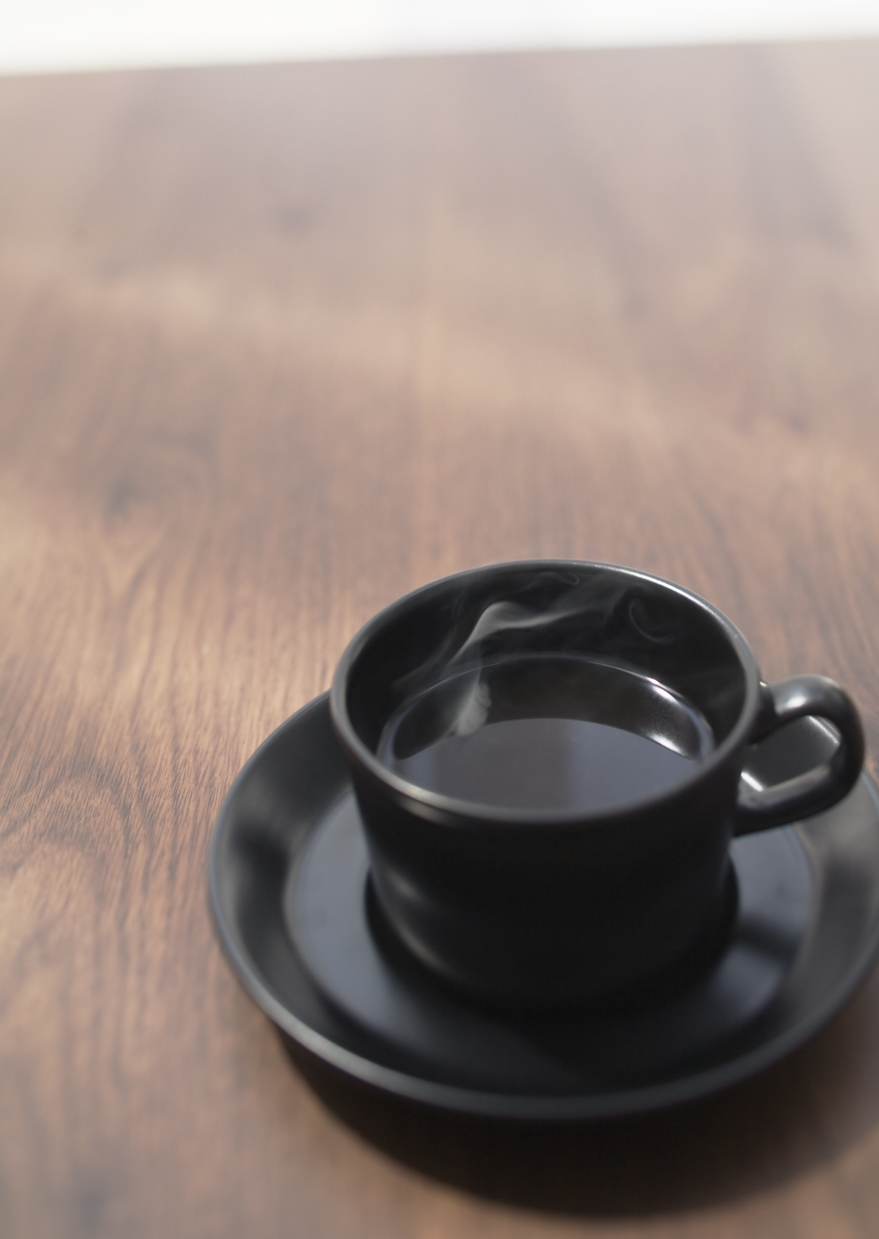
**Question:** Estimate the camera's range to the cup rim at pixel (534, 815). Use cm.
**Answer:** 29.0 cm

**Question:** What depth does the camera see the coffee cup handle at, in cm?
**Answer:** 32.1 cm

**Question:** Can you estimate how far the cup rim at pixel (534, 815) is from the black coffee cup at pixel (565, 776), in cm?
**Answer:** 4.4 cm

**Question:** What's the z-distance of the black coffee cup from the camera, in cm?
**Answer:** 33.3 cm

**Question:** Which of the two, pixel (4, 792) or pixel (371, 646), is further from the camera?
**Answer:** Pixel (4, 792)

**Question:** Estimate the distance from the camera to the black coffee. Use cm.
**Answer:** 34.7 cm

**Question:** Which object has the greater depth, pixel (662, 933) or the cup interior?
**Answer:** The cup interior

